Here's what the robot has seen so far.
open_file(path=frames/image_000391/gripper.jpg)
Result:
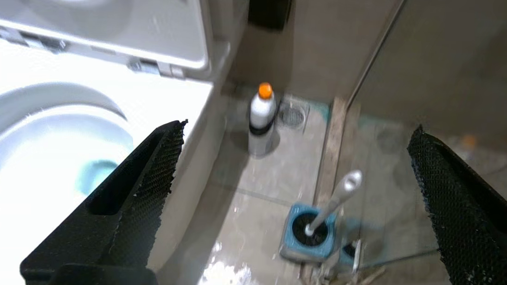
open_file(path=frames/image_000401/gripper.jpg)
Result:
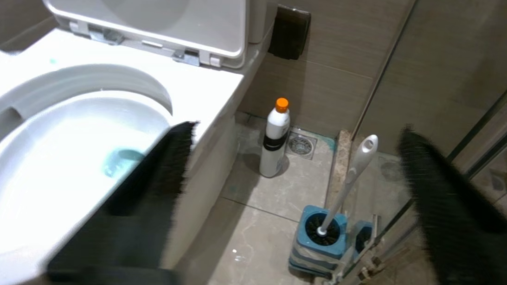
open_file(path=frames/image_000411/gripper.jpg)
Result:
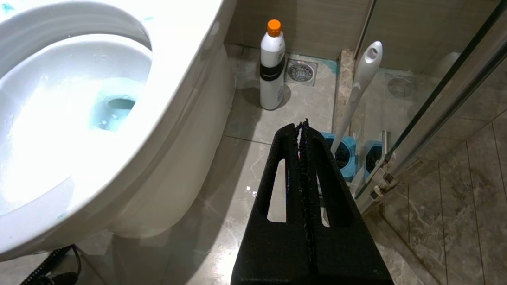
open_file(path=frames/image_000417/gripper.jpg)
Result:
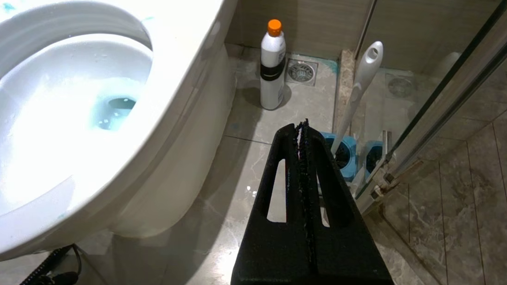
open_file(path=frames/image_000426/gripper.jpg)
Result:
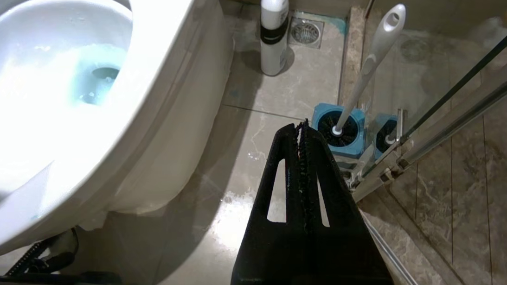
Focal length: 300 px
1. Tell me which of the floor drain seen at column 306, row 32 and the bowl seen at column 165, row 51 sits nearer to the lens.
the bowl
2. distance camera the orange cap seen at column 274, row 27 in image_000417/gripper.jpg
0.680 m
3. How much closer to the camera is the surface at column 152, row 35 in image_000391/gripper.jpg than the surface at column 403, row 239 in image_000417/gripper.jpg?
0.230 m
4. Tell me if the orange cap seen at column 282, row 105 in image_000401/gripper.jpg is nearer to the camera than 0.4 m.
nope
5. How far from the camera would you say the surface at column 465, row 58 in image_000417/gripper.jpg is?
0.252 m
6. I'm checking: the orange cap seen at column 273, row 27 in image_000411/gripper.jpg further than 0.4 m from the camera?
yep
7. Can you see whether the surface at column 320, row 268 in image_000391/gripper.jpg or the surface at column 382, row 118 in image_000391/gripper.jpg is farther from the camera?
the surface at column 382, row 118 in image_000391/gripper.jpg
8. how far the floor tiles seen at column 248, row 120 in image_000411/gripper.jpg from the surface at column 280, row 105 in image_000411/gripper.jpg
0.109 m
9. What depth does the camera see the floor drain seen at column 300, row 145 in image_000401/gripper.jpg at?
1.027 m
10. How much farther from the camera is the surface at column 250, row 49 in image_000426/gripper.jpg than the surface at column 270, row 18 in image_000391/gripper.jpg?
0.143 m
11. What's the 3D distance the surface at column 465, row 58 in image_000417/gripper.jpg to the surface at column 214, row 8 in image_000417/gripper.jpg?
0.379 m
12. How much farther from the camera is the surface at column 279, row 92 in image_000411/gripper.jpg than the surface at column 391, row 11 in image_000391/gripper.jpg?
0.182 m
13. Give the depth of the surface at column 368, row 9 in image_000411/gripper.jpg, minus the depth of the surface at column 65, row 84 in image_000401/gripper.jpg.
0.230 m
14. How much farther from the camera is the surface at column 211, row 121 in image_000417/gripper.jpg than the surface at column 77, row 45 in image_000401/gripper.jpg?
0.150 m
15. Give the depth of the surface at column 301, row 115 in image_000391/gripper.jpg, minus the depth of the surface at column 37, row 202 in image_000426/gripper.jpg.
0.680 m
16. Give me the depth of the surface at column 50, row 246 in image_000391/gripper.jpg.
0.068 m
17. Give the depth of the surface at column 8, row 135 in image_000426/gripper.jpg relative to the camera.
0.477 m
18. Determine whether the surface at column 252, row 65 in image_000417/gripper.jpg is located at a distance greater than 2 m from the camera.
nope
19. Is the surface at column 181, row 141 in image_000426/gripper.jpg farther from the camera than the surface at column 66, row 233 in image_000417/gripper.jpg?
yep
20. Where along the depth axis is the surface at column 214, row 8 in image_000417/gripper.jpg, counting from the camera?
0.497 m
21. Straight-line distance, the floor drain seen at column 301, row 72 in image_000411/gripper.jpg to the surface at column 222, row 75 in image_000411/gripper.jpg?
0.315 m
